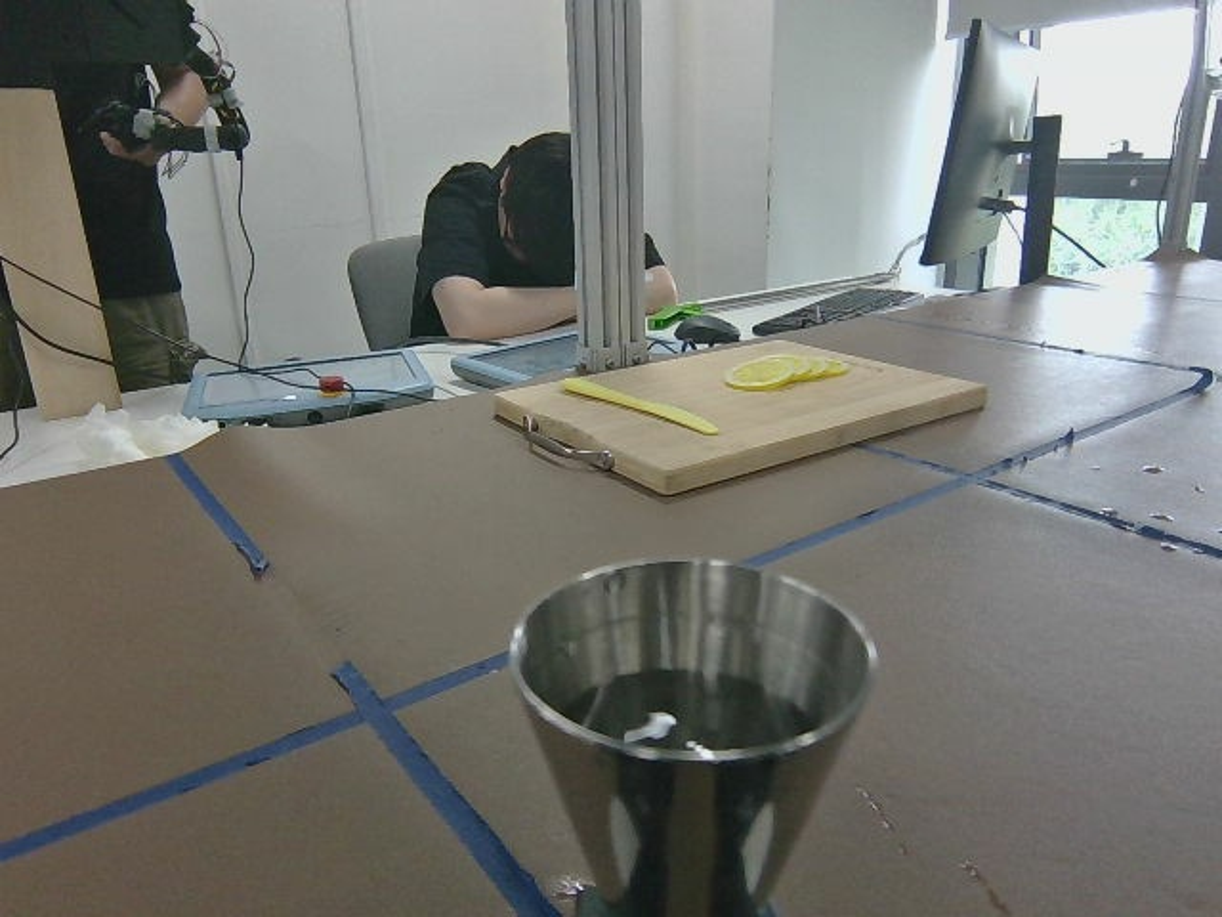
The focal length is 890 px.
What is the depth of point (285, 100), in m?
2.385
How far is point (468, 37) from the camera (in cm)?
265.0
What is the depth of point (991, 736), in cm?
33.0
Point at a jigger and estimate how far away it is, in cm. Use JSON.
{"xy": [694, 688], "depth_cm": 21.6}
